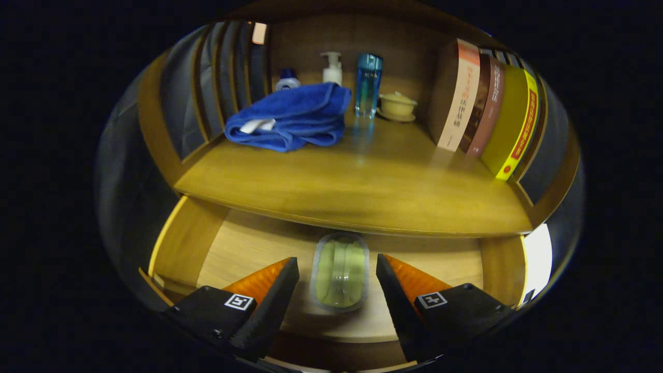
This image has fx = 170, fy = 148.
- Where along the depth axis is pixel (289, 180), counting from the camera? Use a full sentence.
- From the lens, pixel (289, 180) is about 17.9 centimeters away.
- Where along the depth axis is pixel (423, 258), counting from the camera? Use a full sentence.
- From the lens, pixel (423, 258) is about 23.0 centimeters away.
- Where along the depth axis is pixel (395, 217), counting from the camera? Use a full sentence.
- From the lens, pixel (395, 217) is about 14.5 centimeters away.
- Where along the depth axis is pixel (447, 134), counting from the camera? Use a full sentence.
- From the lens, pixel (447, 134) is about 22.9 centimeters away.
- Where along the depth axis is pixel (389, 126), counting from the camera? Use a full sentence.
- From the lens, pixel (389, 126) is about 31.0 centimeters away.
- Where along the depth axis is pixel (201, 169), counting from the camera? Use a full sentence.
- From the lens, pixel (201, 169) is about 19.3 centimeters away.
